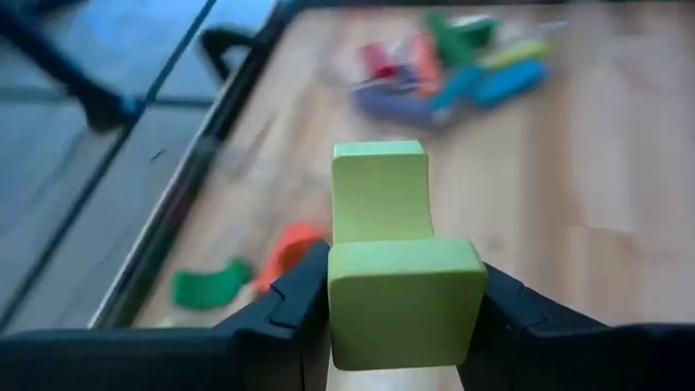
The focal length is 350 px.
Q1. To pick up the lime-green block at pixel [406, 284], how wide is it across? Measure in cm.
A1. 3.1 cm

